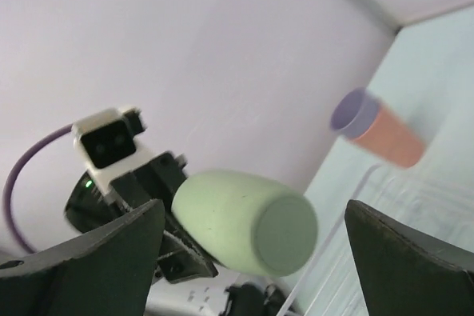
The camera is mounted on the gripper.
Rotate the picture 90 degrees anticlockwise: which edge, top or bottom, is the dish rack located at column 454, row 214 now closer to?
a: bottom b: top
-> b
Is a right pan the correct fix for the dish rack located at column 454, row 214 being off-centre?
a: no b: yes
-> b
